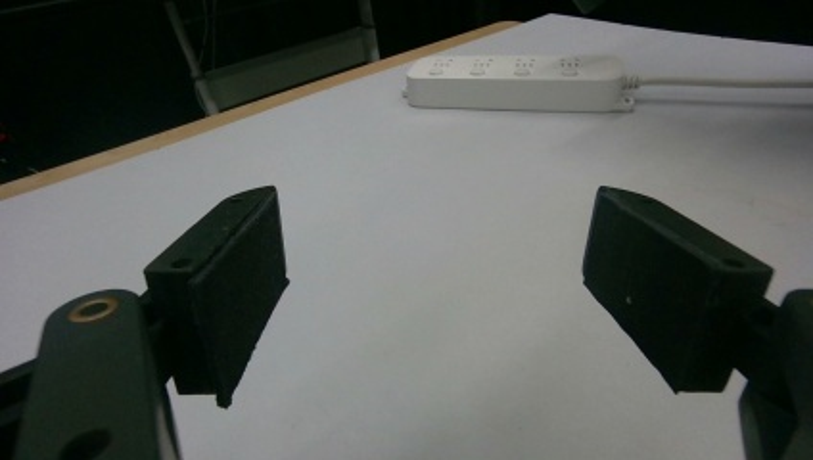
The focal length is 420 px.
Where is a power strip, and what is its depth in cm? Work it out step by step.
Pixel: (545, 83)
Edges: (407, 83), (624, 83)
Span in the image = 624 - 407 = 217 px
Actual span ≈ 19.8 cm
Depth = focal length × actual span / span in the image = 420 × 19.8 / 217 = 38.3 cm
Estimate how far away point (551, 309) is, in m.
0.212
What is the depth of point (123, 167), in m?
0.409
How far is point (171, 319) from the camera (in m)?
0.072
